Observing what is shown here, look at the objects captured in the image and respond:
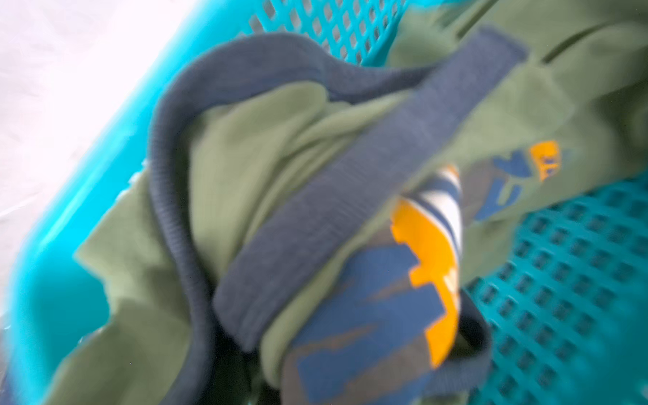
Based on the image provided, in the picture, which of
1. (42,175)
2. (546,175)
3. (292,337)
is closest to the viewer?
(292,337)

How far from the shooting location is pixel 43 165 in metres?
0.176

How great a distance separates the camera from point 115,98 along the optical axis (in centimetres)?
17.1

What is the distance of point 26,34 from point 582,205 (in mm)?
315

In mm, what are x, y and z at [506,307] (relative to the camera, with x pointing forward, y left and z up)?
(136, -95, -52)

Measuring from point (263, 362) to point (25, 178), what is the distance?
10.17 inches

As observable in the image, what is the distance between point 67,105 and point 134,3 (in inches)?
3.31

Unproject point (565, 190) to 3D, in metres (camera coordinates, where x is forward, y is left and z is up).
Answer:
(0.135, -0.123, 0.006)

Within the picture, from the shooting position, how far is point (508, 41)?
2.88 inches

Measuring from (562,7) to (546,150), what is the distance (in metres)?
0.079

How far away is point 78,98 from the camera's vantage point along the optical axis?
159 mm

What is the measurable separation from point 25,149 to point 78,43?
0.091 meters

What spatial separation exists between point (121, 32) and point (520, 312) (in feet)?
0.914

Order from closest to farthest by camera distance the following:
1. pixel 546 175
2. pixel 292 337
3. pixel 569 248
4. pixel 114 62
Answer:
1. pixel 292 337
2. pixel 546 175
3. pixel 569 248
4. pixel 114 62

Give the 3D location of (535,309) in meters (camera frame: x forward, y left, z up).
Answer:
(0.132, -0.106, -0.051)

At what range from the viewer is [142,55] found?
0.161m

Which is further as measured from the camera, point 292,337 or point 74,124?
point 74,124

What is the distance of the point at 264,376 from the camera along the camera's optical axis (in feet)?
0.212

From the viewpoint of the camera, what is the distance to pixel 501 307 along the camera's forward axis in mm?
137

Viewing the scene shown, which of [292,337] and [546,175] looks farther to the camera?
[546,175]

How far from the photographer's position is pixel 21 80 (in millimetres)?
136

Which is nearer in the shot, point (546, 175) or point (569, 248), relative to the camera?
point (546, 175)

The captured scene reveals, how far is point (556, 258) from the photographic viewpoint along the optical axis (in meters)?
0.135
